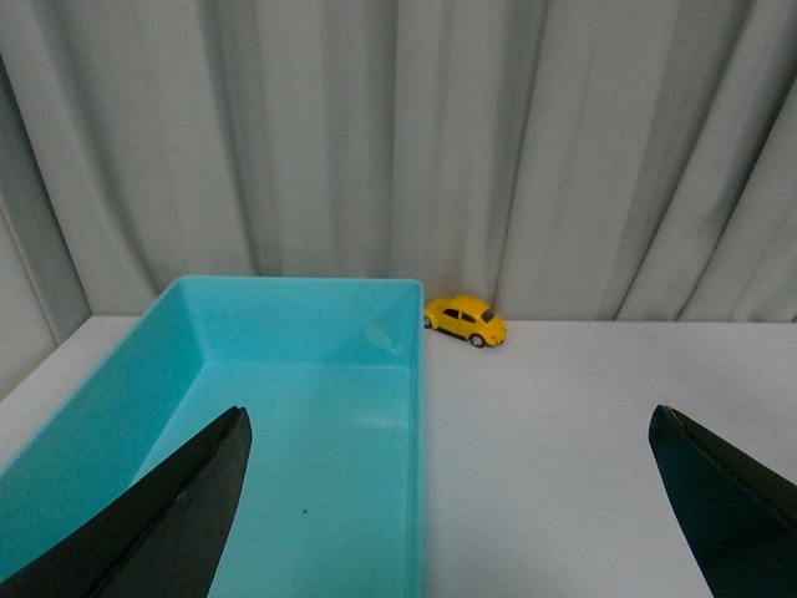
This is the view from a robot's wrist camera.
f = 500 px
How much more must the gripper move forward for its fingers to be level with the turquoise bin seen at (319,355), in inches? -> 13.8 inches
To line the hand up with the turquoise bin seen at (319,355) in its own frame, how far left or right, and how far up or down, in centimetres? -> Left 9.1 centimetres / down 23.8 centimetres
